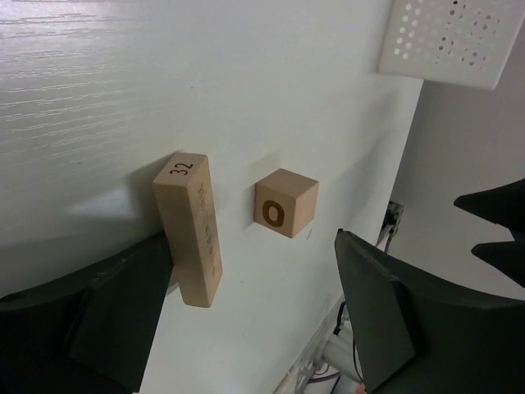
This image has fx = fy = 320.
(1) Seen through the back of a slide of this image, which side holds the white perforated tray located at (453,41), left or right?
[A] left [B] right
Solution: [A] left
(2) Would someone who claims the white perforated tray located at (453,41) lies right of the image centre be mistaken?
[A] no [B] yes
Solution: [A] no
